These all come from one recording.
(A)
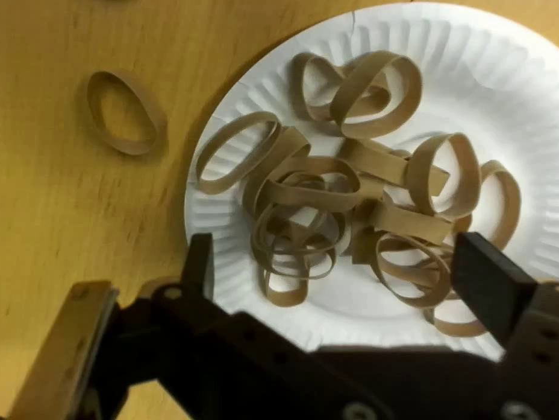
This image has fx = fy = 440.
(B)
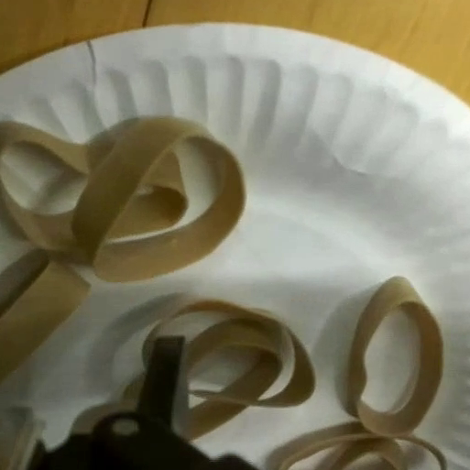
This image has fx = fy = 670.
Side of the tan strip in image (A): left.
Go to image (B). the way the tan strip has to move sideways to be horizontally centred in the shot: left.
